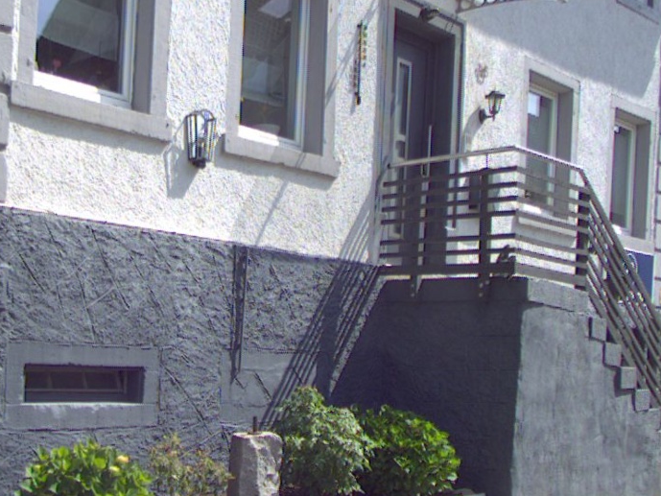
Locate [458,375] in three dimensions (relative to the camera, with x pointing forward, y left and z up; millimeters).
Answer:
(7868, -981, -979)

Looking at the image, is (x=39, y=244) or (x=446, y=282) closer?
(x=39, y=244)

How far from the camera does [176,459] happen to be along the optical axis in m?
5.73

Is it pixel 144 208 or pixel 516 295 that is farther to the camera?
pixel 516 295

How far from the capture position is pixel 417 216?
26.6 feet

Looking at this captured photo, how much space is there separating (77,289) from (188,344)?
1000mm

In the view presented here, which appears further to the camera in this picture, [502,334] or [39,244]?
[502,334]

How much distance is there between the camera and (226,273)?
22.5 feet

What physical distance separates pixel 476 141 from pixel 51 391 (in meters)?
5.16

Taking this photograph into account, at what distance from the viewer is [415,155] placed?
8.38 metres

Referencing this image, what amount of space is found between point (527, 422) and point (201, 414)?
2.51 m

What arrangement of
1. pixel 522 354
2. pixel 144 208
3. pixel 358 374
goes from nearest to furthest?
pixel 144 208 < pixel 522 354 < pixel 358 374

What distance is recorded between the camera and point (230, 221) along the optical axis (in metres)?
7.04

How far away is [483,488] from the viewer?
24.7 ft

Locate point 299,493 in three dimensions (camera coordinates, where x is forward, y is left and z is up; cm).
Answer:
(685, 21, -170)

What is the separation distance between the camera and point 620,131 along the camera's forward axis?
493 inches

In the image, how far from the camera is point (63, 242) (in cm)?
575

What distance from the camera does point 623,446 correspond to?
870cm

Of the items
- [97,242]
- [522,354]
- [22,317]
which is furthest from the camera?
[522,354]

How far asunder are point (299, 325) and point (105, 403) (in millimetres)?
1937

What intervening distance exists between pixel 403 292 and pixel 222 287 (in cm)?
195

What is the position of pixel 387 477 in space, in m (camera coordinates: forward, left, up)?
(6.96, -0.40, -1.59)

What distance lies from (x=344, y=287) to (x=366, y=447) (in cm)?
146
